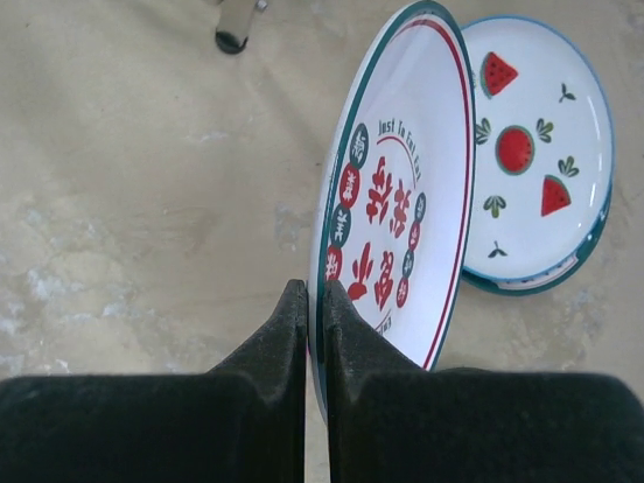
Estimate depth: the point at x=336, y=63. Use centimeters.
about 35.3 cm
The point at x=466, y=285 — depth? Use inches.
about 15.1 in
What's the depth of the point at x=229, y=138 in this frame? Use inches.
about 13.0 in
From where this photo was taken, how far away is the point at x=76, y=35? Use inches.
about 11.8 in
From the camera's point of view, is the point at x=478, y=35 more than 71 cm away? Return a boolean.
false
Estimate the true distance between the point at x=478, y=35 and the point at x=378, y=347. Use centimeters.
about 32.1 cm
